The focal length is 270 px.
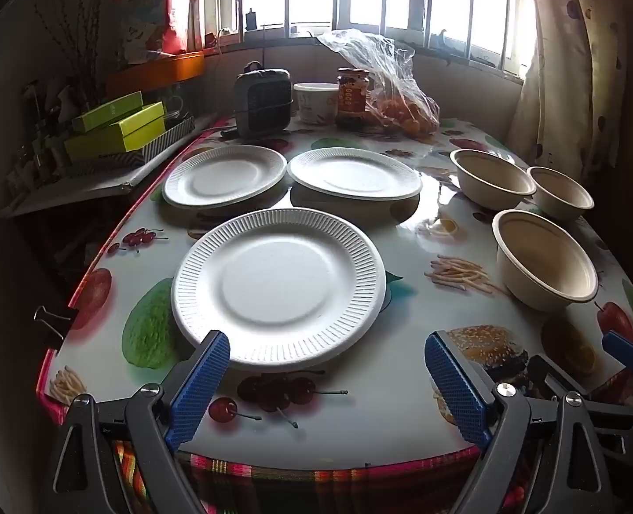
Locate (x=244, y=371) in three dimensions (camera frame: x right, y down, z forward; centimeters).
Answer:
(-4.8, 7.6, 16.4)

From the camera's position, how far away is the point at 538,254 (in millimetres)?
226

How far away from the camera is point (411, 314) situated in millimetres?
197

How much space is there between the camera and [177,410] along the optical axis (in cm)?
6.2

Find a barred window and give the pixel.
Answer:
(371, 5)

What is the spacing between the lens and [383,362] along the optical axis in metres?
0.169

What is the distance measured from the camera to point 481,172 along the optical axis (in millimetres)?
344

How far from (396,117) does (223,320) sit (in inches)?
20.95

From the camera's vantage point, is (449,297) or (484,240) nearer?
(449,297)

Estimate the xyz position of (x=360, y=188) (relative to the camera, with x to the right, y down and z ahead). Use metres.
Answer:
(0.054, -0.084, 0.325)

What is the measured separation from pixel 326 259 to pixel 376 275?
5.1cm

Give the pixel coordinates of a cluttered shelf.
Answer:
(84,173)

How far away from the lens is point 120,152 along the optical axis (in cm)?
43.3

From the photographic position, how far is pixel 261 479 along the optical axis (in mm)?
115

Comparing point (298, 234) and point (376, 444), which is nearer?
point (376, 444)

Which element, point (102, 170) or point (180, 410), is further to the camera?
point (102, 170)

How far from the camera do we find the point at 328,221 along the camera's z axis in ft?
0.864

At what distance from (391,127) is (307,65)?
1.227ft

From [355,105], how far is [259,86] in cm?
19.7
